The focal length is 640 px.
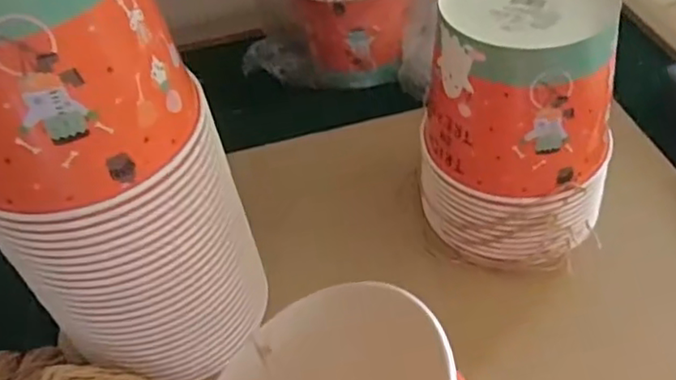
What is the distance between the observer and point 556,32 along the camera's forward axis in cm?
43.8

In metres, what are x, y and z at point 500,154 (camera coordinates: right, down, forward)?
(0.124, -0.027, 0.479)

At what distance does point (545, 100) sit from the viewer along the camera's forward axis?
43.9 cm

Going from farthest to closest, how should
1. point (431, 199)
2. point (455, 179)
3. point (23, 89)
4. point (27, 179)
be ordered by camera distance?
1. point (431, 199)
2. point (455, 179)
3. point (27, 179)
4. point (23, 89)

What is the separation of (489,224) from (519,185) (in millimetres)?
55

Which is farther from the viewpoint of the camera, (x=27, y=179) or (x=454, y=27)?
(x=454, y=27)

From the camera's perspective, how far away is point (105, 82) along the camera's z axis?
34.5cm

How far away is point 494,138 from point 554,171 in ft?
0.184

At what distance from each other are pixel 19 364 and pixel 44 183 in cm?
21.9

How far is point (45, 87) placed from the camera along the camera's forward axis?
32.8cm

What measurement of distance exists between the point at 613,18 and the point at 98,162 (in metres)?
0.358

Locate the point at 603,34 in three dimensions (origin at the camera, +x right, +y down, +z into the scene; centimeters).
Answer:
(18.7, -11.0, 43.7)

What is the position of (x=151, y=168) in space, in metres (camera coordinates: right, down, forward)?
(-0.110, -0.013, 0.385)

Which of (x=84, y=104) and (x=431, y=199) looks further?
(x=431, y=199)

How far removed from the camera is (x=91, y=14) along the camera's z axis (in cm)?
32.9

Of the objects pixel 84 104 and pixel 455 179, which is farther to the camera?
pixel 455 179

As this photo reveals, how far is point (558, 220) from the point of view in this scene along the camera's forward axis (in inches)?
20.34

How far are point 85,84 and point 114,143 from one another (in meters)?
0.038

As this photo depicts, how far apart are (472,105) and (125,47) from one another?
9.62 inches

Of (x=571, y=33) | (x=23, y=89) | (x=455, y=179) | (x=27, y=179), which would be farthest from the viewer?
(x=455, y=179)

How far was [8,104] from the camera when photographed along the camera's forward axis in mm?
331

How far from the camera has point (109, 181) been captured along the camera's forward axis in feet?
1.210

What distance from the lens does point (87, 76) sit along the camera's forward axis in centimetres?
33.6
